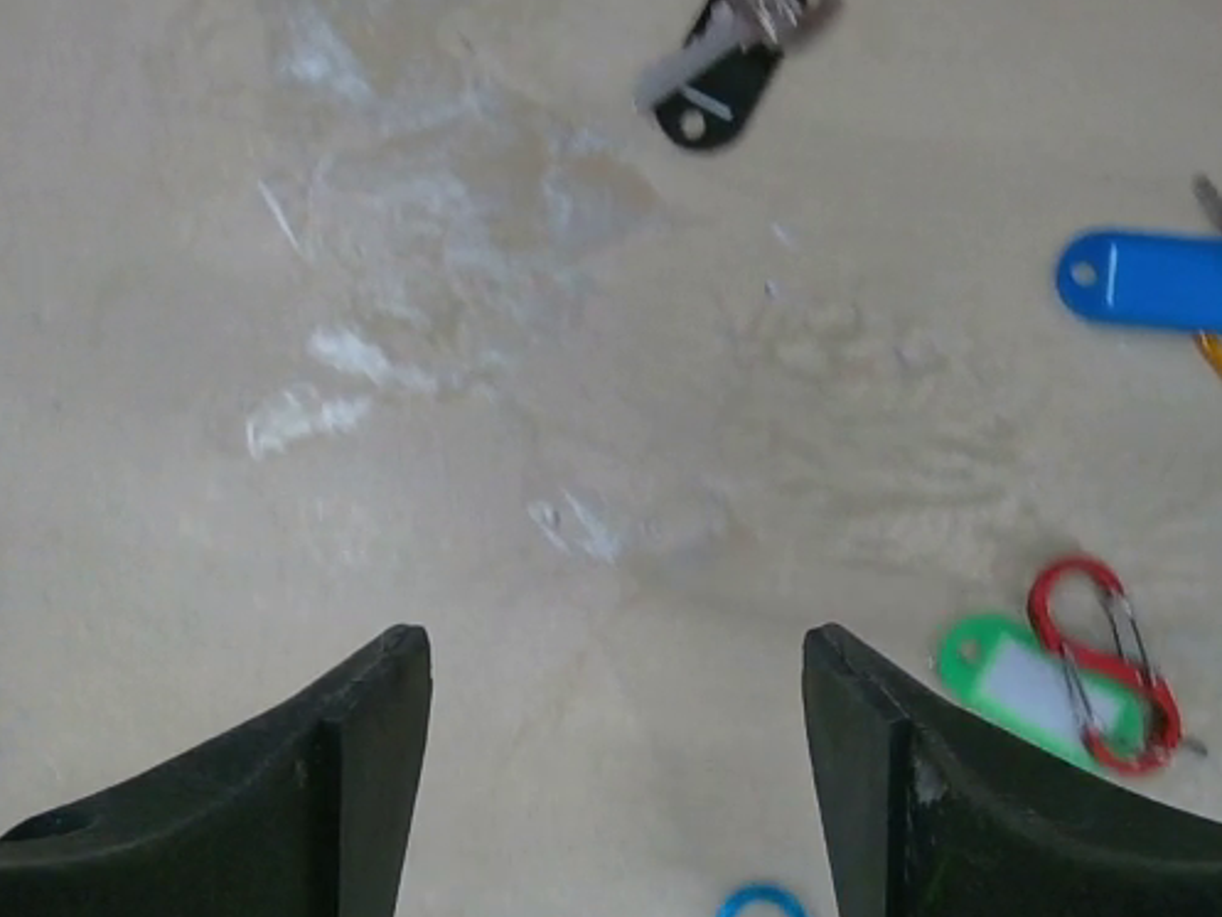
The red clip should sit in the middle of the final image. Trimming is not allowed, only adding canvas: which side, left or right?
right

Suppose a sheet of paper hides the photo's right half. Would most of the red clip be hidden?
yes

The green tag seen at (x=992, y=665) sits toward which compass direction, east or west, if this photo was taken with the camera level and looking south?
west

